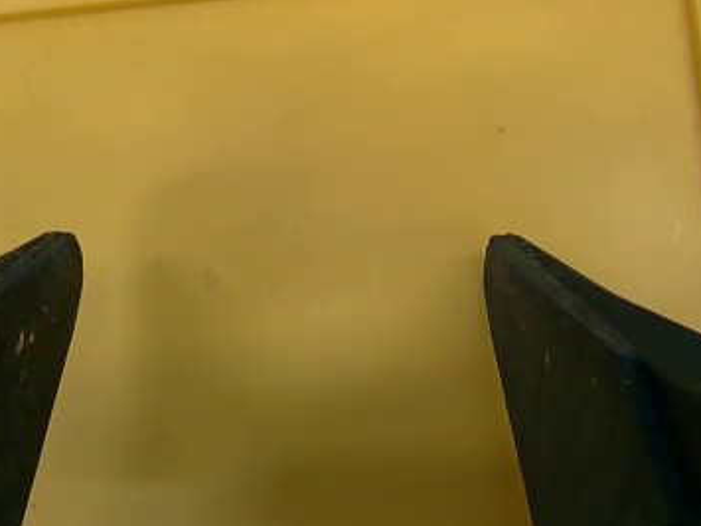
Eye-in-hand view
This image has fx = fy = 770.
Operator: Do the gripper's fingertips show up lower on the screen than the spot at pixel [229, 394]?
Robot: no
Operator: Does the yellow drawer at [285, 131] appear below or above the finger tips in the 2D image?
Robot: above
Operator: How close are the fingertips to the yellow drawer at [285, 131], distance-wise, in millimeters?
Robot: 35
